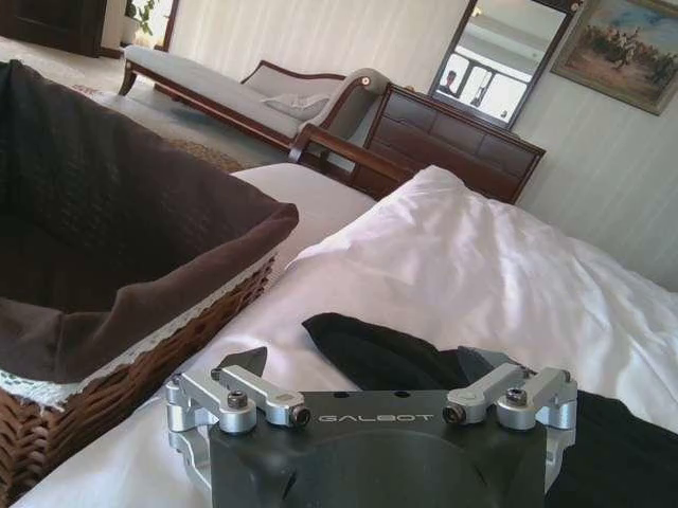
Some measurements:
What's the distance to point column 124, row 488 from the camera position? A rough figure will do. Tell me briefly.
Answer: Around 0.16 m.
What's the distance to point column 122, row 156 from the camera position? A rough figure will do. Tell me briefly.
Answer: Around 0.49 m.
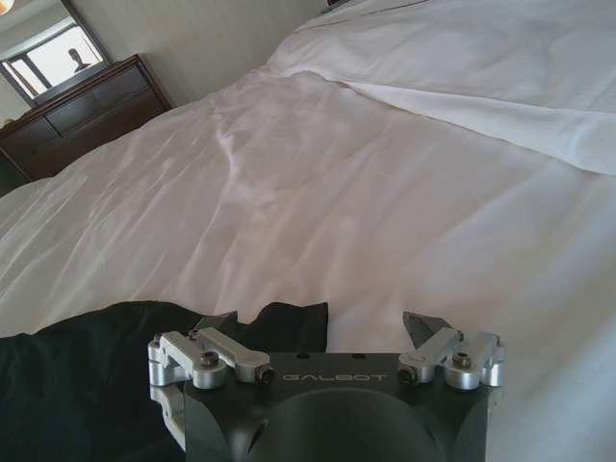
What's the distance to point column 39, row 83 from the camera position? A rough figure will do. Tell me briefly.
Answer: Around 2.70 m.
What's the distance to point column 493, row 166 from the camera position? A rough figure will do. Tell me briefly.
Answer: Around 0.27 m.
